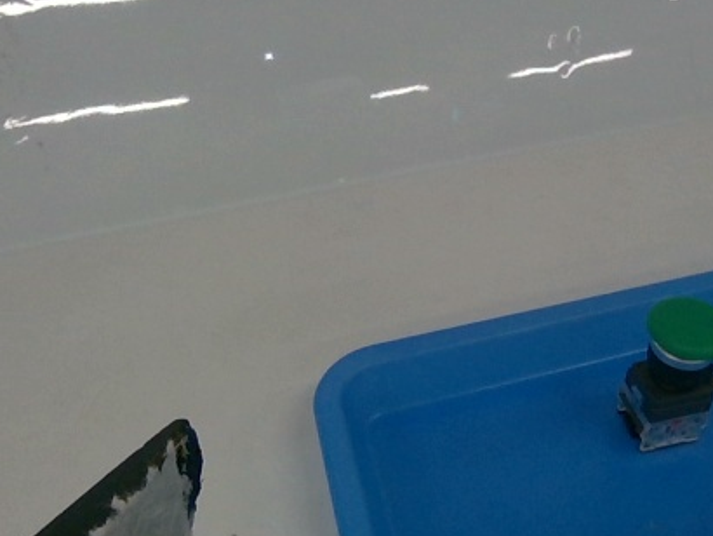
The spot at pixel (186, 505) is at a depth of 3.9 inches.
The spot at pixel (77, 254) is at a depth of 20.2 inches.
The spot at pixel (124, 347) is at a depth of 17.1 inches.
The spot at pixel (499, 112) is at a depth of 22.6 inches.
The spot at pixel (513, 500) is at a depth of 12.7 inches.
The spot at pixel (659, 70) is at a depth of 23.3 inches.
